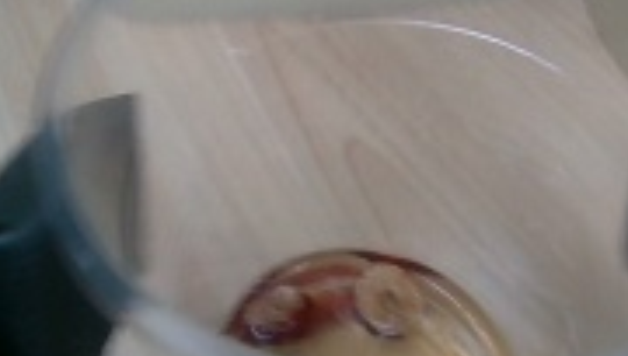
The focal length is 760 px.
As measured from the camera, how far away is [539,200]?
17.6 centimetres

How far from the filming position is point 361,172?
181 mm

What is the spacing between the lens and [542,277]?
0.168m

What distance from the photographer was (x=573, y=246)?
16.9cm

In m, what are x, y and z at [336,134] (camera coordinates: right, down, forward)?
(0.006, -0.011, 0.185)

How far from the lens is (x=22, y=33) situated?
0.215m

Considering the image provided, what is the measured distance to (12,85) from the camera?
0.203 meters

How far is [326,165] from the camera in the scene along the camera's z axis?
18.1 centimetres

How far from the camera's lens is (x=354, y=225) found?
17.4 centimetres

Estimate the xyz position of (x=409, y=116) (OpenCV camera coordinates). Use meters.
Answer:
(0.024, -0.015, 0.188)

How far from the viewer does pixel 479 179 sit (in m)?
0.180
